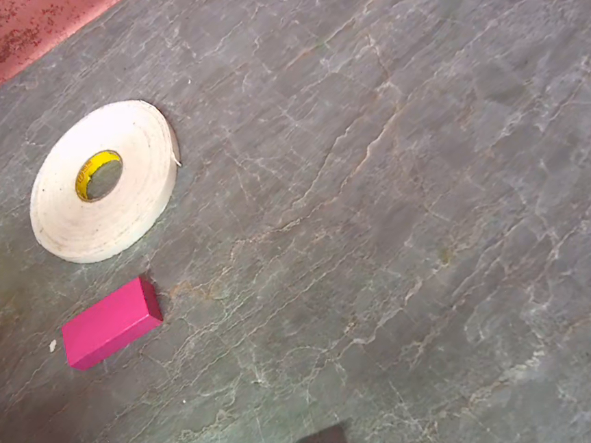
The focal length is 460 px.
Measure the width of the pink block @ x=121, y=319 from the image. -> Roughly 0.032 m.
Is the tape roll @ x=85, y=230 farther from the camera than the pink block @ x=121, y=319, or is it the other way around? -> The tape roll.
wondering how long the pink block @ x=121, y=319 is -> Roughly 0.065 m.
